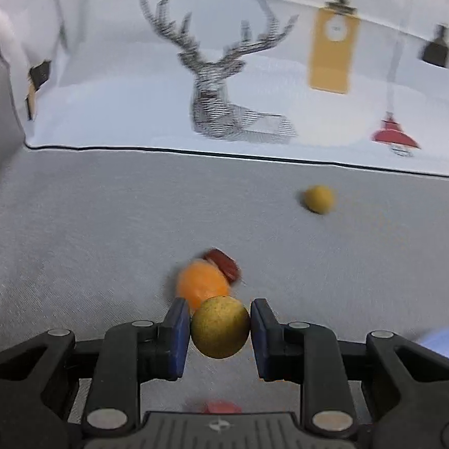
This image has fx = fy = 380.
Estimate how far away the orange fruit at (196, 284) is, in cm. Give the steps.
Real size ≈ 3.4 cm
Edge pixels: (177, 294), (221, 272)
Apparent size = √((221 − 177)² + (294 − 272)²) = 49 px
Depth = focal length × real size / apparent size = 380 × 3.4 / 49 = 26.4 cm
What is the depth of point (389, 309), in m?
0.303
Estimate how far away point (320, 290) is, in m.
0.304
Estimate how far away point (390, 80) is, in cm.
47.9
